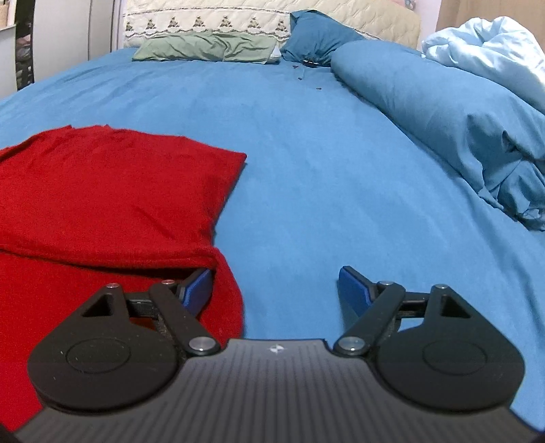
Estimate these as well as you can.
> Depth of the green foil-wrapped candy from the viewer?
Green foil-wrapped candy not found
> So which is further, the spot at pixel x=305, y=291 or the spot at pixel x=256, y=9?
The spot at pixel x=256, y=9
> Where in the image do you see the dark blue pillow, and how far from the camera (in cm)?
x=317, y=34, 103.5 cm
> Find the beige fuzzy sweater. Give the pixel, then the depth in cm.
Not in the image
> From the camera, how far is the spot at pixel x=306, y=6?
105.9 cm
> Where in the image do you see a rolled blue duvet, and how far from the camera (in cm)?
x=443, y=116, 31.1 cm
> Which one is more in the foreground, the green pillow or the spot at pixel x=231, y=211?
The spot at pixel x=231, y=211
